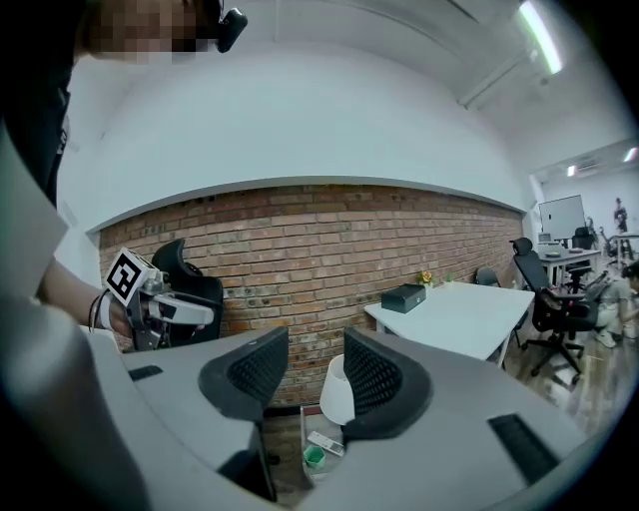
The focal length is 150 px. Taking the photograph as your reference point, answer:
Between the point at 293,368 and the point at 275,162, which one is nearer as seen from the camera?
the point at 275,162

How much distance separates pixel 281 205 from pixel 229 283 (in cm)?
50.4

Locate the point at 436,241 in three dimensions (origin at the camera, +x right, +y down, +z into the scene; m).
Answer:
(0.847, -0.099, 0.915)

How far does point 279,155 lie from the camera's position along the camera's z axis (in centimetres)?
63.0

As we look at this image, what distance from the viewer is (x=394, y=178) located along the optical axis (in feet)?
2.36

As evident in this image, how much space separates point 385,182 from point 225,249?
0.95 m

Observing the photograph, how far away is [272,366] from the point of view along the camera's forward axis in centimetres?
7.7

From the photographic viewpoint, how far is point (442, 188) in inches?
31.47

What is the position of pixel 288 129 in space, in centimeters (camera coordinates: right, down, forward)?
(-15.1, -63.9, 63.3)

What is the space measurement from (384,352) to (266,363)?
0.208 ft

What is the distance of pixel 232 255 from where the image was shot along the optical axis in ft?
2.42

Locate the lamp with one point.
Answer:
[338,392]

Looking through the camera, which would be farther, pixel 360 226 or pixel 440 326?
pixel 360 226

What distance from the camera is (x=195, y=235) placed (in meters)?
0.71

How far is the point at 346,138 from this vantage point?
0.68 meters

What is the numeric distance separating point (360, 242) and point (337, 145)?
1.750 feet

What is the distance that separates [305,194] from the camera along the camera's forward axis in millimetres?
796

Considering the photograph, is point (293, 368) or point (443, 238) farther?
point (443, 238)
